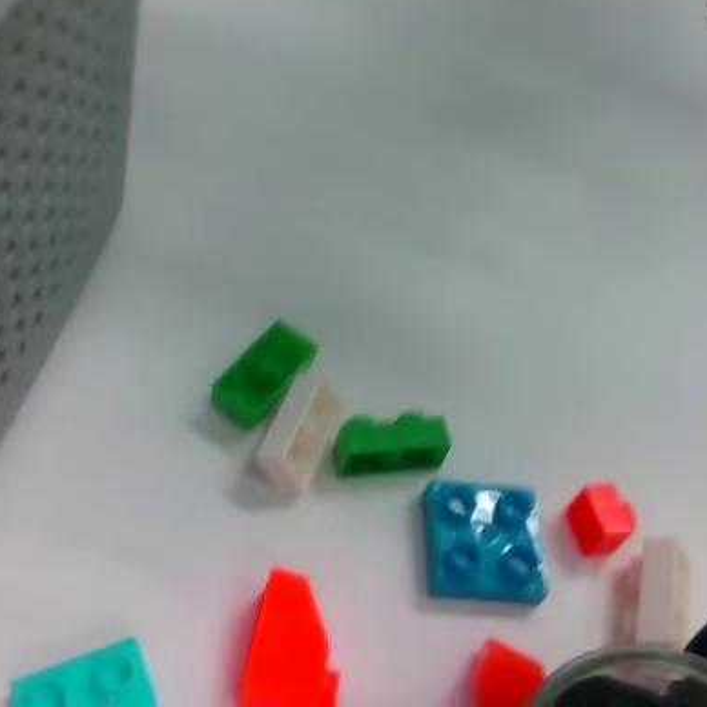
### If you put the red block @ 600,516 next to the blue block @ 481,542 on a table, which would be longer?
blue block

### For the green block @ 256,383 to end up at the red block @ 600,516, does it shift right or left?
right

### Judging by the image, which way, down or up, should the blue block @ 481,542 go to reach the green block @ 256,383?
up

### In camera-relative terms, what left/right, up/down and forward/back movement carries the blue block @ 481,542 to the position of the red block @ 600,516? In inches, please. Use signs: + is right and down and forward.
[1.3, -0.2, 0.3]

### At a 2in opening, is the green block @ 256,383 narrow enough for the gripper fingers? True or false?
True

